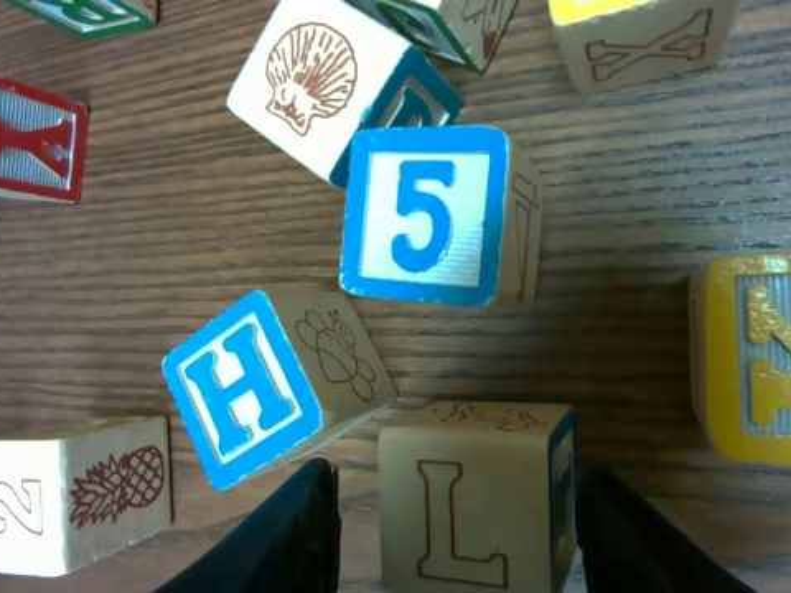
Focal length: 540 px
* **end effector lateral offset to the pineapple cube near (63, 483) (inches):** 4 left
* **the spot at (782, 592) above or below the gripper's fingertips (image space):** below
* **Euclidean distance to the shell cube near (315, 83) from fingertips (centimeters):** 8
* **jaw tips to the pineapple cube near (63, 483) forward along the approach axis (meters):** 0.02
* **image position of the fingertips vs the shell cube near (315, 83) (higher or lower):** lower
